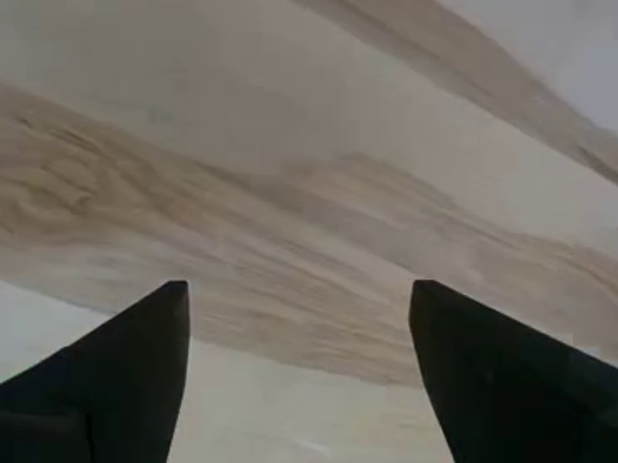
How far is the surface at column 259, row 308 from where the picture was taken?
A. 7.1 cm
B. 15.2 cm
B. 15.2 cm
depth from camera for the surface at column 67, row 112
A. 25.4 cm
B. 11.9 cm
B. 11.9 cm
Now determine: the surface at column 45, row 225 or the surface at column 590, row 129, which is farther from the camera?
A. the surface at column 45, row 225
B. the surface at column 590, row 129
B. the surface at column 590, row 129
Guess how far the surface at column 285, row 199 is from the lens.
A. 25.3 cm
B. 14.2 cm
C. 8.0 cm
B. 14.2 cm
Give the depth of the surface at column 25, row 212 relative to the camera.
A. 18.1 cm
B. 26.4 cm
C. 12.4 cm
C. 12.4 cm
Where along the depth axis is the surface at column 219, row 242, counting from the camera?
A. 14.1 cm
B. 24.5 cm
C. 8.2 cm
A. 14.1 cm
I'd like to know the distance between the surface at column 285, row 199 and the surface at column 25, row 212.
A. 6.5 cm
B. 4.3 cm
A. 6.5 cm
